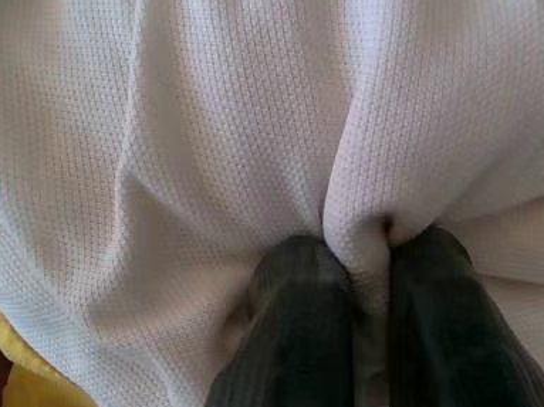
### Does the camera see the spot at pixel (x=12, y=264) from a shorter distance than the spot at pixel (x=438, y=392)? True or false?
False.

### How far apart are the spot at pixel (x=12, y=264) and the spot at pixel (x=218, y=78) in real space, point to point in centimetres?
Taking depth into account, the spot at pixel (x=12, y=264) and the spot at pixel (x=218, y=78) are 5 centimeters apart.

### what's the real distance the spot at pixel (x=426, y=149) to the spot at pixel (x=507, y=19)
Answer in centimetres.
The spot at pixel (x=426, y=149) and the spot at pixel (x=507, y=19) are 2 centimeters apart.

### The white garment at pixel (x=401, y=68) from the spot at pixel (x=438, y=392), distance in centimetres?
The white garment at pixel (x=401, y=68) and the spot at pixel (x=438, y=392) are 4 centimeters apart.

